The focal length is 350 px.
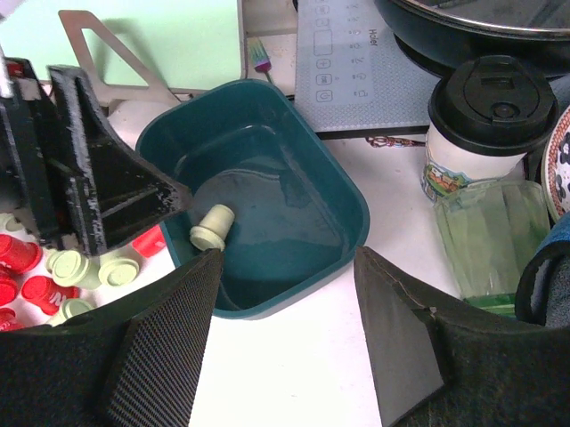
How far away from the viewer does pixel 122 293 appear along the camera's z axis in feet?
1.146

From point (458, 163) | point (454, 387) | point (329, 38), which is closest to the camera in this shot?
point (454, 387)

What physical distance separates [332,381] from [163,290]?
235mm

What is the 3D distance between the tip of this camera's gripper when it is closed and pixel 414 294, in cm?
6.9

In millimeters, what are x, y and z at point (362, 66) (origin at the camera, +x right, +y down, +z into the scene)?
(84, -167, 389)

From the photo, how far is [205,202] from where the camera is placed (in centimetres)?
38.5

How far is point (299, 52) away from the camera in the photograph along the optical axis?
1.356 feet

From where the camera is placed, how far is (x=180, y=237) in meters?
0.327

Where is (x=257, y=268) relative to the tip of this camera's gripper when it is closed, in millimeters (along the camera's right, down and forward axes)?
(-23, 33, 191)

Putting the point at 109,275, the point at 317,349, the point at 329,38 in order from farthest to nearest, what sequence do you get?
the point at 329,38 → the point at 109,275 → the point at 317,349

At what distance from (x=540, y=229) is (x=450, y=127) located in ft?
0.319

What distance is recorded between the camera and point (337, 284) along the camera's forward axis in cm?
32.5

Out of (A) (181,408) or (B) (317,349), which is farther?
(B) (317,349)

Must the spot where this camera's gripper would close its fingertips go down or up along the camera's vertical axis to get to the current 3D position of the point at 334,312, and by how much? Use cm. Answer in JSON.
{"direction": "down", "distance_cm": 6.9}

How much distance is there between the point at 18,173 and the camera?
0.163m

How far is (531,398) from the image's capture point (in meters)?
0.046

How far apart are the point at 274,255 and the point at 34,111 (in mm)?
225

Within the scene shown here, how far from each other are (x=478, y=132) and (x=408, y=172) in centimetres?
12.9

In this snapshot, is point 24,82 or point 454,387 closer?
point 454,387

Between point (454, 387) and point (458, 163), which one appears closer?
point (454, 387)

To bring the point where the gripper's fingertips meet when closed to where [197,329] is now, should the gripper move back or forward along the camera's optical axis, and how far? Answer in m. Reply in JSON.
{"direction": "back", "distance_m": 0.035}

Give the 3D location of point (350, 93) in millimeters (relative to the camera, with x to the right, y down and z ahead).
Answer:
(67, -130, 371)

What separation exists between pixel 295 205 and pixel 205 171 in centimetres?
11.8

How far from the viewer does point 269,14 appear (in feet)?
1.717

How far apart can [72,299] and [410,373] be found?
1.105 feet

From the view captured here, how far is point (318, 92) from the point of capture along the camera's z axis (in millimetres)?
379

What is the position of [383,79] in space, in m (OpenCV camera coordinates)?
(0.103, -0.147, 0.375)
